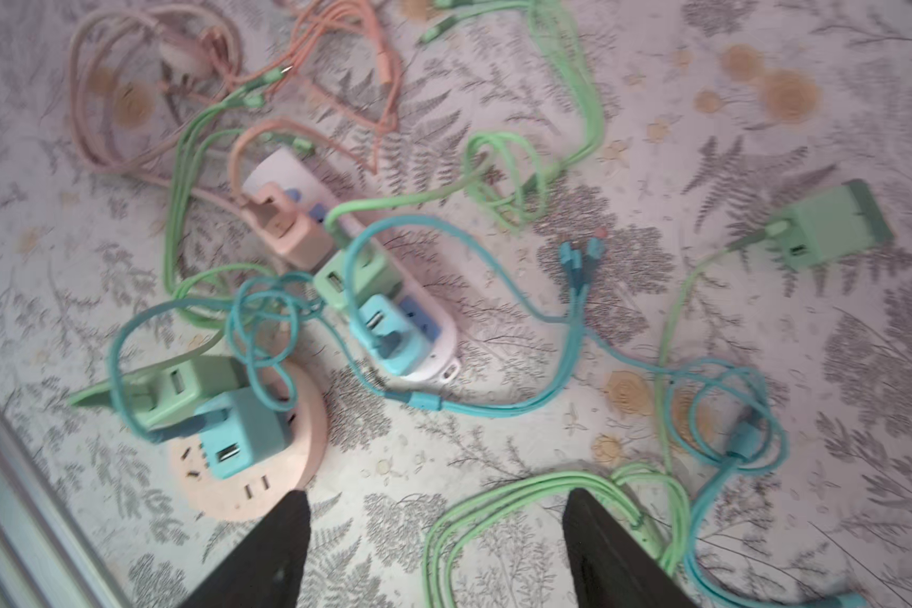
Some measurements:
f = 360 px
The sideways direction that takes the gripper toward the plug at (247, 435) is left.
To place the teal adapter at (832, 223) at the plug, the robot would have to move it horizontally to the left in the image.
the on-screen vertical direction for getting the plug to the teal adapter is up
